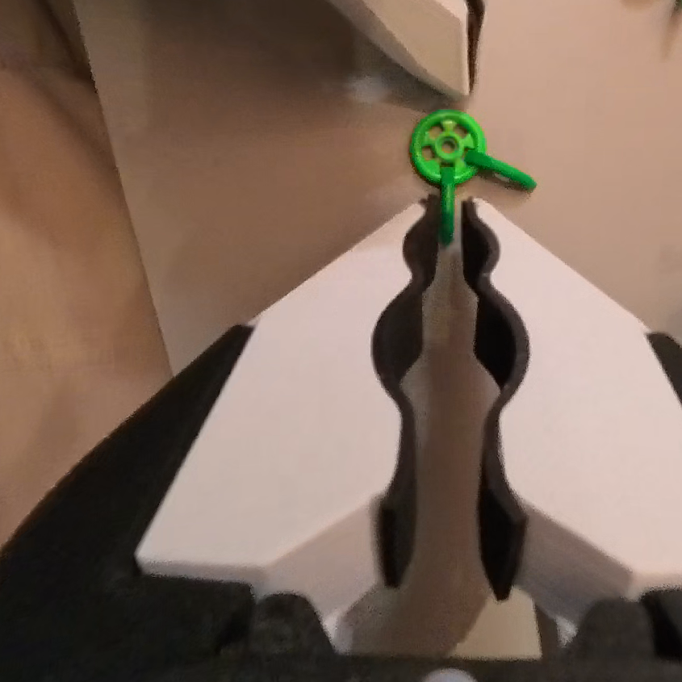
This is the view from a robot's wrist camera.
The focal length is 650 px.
Find the real distance, not the image one, between the surface at 678,164 and the surface at 674,175.
0.3 centimetres
How much distance lies between the surface at 111,511 and the surface at 144,608, point to point?
1.3 centimetres
Which sits closer to the camera, the surface at 678,164 or the surface at 111,511, in this frame?
[A] the surface at 678,164 [B] the surface at 111,511
B
Which is farther away in this picture, the surface at 144,608 or the surface at 674,175?
[A] the surface at 144,608 [B] the surface at 674,175
B
Between the surface at 388,560 and the surface at 584,174, which is at greater depth?
[A] the surface at 388,560 [B] the surface at 584,174
B
From where this photo was taken, how far away is the surface at 32,412?
[A] 38.3 centimetres [B] 21.5 centimetres [C] 12.0 centimetres
B
Estimate, in the real 3D scene, the distance from the surface at 32,412 to the surface at 388,560.
[A] 30.3 centimetres [B] 55.4 centimetres [C] 101.2 centimetres [D] 16.6 centimetres
D
